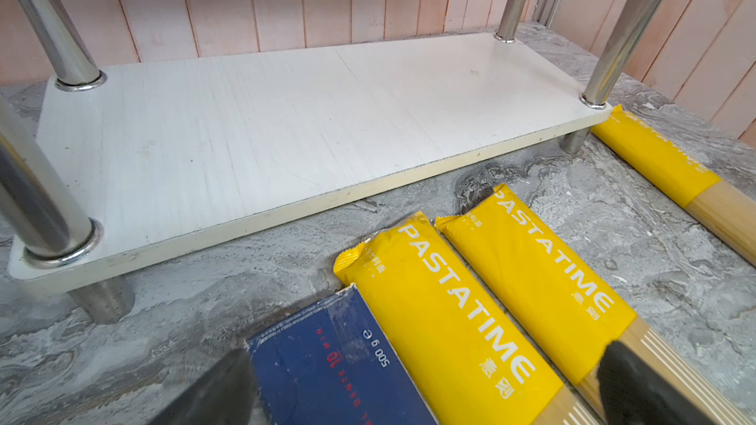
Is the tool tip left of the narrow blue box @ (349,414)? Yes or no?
no
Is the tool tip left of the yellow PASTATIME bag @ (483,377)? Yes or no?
yes
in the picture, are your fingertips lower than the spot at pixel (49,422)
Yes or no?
no
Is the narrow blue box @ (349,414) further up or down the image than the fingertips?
down
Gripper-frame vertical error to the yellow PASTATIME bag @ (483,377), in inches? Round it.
4 inches down
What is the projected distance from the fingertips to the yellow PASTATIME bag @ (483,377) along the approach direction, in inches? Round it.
3 inches
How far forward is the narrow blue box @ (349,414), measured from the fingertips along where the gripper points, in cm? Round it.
4 centimetres
